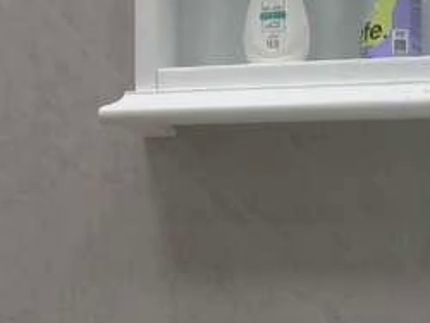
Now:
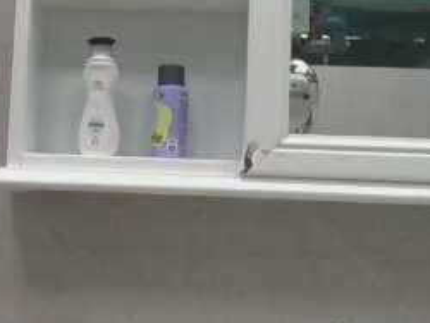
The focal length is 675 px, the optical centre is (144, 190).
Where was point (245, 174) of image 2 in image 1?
out of view
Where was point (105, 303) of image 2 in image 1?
[295, 295]
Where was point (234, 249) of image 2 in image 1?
out of view
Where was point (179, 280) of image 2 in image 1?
[413, 258]
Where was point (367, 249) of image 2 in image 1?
out of view
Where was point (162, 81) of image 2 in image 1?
out of view
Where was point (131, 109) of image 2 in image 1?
out of view
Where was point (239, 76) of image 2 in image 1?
out of view
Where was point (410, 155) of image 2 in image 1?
out of view
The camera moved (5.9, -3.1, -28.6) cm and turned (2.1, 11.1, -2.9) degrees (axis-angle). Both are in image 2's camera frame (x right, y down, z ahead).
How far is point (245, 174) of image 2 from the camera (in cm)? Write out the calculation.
In image 1: out of view, so can't triangulate
Depth ~ 74.8 cm
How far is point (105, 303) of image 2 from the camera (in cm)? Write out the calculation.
In image 1: (295, 295)
Lens distortion: small
Without the rotation = (295, 295) rotated by (-2.1, -11.1, 2.9) degrees = (156, 322)
Parallax in x = 156 - 105 = 51 px
Pixels from centre = 156 - 144 = 12 px
Depth = (focal length * move right - pixels from centre * move ahead) / parallax = (675 * 5.9 - 12 * (-28.6)) / 51 = (3982.5 - (-343.2)) / 51 = 4325.7 / 51 = 84.8 cm
